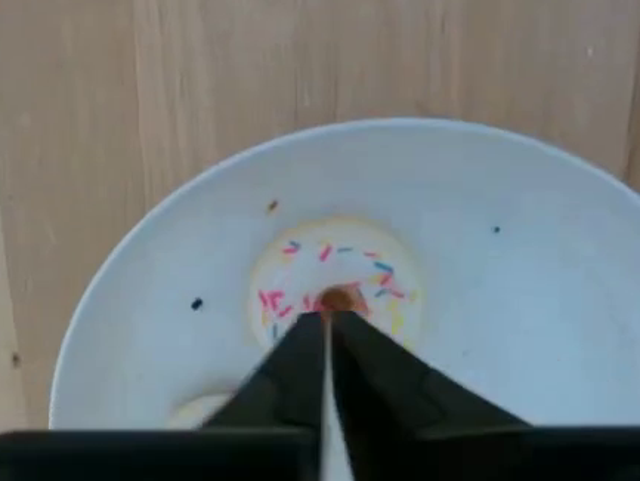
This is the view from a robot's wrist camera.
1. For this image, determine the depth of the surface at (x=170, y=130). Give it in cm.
About 13.3 cm.
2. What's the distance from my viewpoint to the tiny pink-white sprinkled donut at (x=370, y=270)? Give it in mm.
That's 138 mm.
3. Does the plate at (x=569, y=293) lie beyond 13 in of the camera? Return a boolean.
False
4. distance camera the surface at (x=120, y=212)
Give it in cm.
Approximately 13.8 cm.
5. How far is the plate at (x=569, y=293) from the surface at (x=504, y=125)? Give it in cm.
About 5.2 cm apart.
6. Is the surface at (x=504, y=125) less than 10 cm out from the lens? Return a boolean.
False
